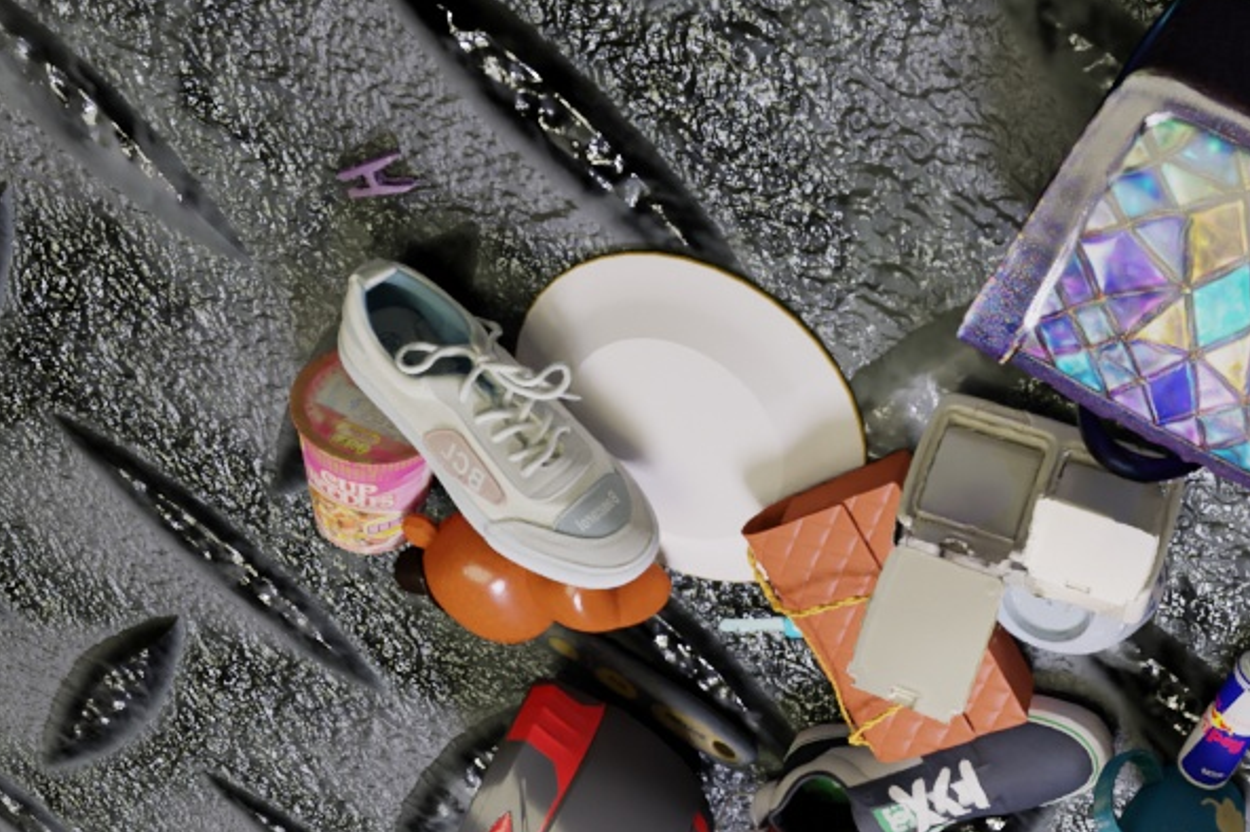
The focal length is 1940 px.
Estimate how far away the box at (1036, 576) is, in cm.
97.9
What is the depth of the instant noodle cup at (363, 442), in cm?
122.0
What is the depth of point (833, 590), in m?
1.110
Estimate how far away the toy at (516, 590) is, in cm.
121.8
